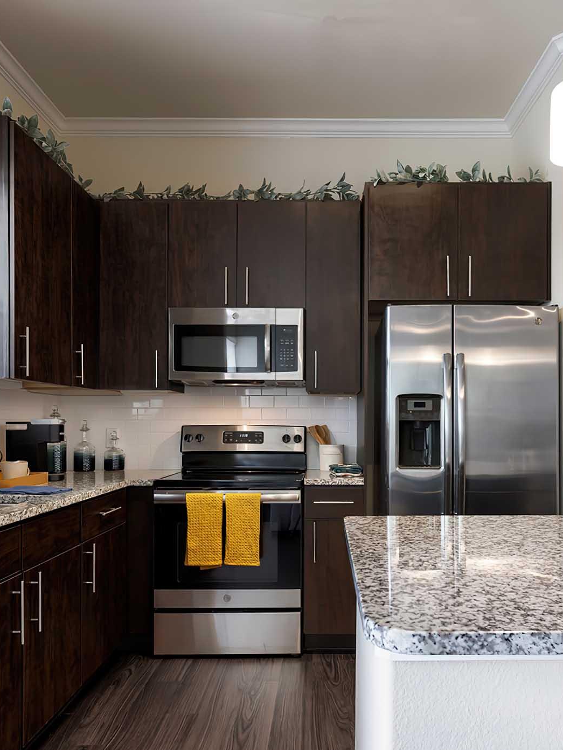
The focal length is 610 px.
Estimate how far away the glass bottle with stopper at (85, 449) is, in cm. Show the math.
Edge pixels: (84, 419), (84, 472)
Actual size ~ 29.0 cm
Size in the image = 472 - 419 = 53 px
Distance from the camera = focal length * actual size / size in the image = 610 * 29.0 / 53 = 333.8 cm
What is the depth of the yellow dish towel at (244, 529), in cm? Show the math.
Edge pixels: (243, 492), (241, 566)
Actual size ~ 35.2 cm
Size in the image = sqrt((243 - 241)**2 + (566 - 492)**2) = 74 px
Distance from the camera = focal length * actual size / size in the image = 610 * 35.2 / 74 = 290.2 cm
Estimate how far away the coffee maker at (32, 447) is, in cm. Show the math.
Edge pixels: (51, 416), (50, 480)
Actual size ~ 31.0 cm
Size in the image = sqrt((51 - 50)**2 + (480 - 416)**2) = 64 px
Distance from the camera = focal length * actual size / size in the image = 610 * 31.0 / 64 = 295.5 cm
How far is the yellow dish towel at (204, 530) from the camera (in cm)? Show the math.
Edge pixels: (204, 492), (203, 568)
Actual size ~ 36.5 cm
Size in the image = sqrt((204 - 203)**2 + (568 - 492)**2) = 76 px
Distance from the camera = focal length * actual size / size in the image = 610 * 36.5 / 76 = 293.0 cm
